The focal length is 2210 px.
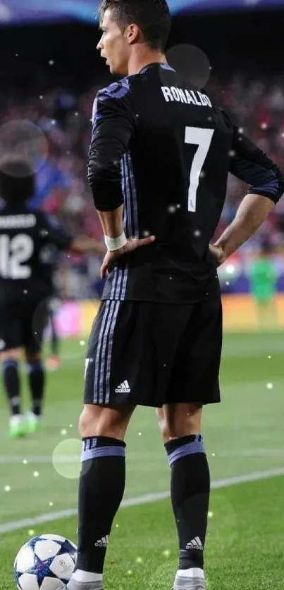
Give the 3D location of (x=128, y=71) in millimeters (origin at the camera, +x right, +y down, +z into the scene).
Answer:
(-44, -732, 7211)

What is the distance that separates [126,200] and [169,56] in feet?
192

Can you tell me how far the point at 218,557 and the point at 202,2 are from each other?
43.7m

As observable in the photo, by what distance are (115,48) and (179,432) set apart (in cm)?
128

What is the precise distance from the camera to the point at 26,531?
9.96 meters

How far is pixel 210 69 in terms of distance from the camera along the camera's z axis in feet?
200

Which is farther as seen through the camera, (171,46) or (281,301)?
(171,46)

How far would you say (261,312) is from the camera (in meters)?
43.4

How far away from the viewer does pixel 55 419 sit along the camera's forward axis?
60.8 ft

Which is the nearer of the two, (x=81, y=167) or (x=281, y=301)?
(x=281, y=301)

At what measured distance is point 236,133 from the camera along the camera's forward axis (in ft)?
24.8

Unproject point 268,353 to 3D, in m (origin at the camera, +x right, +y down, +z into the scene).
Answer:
(1.75, 0.81, 30.64)

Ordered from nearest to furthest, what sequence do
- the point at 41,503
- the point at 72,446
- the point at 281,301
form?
the point at 41,503
the point at 72,446
the point at 281,301

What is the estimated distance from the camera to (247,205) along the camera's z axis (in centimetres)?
767

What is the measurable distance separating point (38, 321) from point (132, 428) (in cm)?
113

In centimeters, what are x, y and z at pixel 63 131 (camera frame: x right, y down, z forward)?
(-213, -444, 5969)

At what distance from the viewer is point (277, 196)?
771 cm

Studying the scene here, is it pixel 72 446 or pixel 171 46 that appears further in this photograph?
pixel 171 46

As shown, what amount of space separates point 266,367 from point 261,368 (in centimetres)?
25

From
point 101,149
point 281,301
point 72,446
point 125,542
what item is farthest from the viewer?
point 281,301

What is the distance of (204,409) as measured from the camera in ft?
63.0

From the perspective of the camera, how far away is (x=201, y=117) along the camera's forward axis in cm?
716

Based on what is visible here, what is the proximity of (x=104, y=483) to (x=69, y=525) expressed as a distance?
334cm
